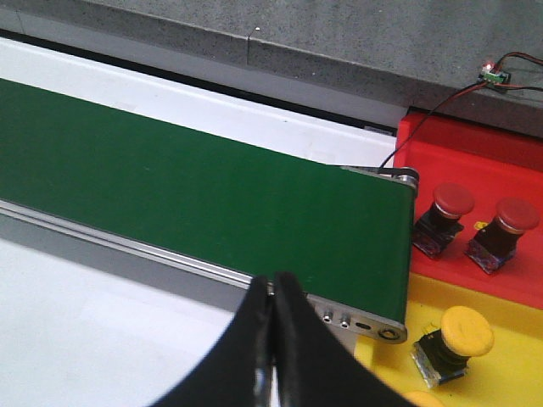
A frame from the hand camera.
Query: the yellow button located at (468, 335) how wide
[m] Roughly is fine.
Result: 0.04
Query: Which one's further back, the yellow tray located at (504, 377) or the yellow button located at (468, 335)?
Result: yellow tray
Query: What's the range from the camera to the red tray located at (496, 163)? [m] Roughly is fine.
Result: 0.54
